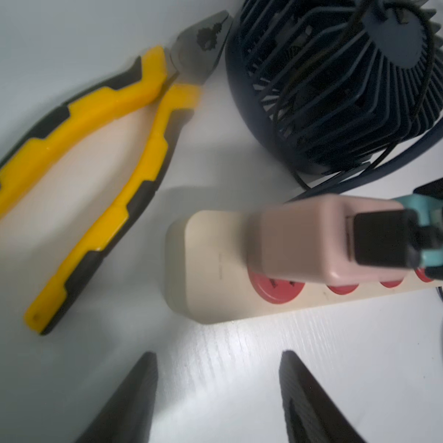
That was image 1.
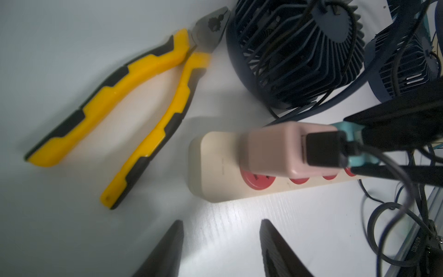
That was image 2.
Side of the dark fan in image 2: right.
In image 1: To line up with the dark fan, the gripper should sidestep right.
